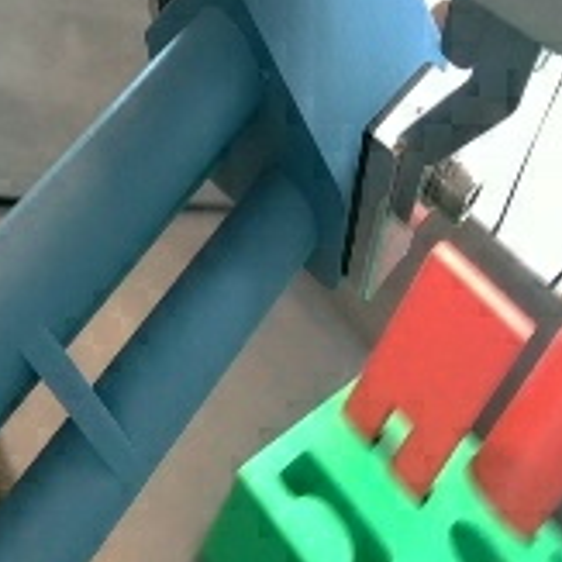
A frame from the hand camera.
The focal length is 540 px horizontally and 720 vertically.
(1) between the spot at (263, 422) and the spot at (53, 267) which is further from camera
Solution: the spot at (263, 422)
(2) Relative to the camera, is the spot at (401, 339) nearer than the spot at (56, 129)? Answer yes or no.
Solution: yes
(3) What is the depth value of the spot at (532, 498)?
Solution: 368 mm
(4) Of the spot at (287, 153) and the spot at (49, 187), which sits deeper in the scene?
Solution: the spot at (287, 153)
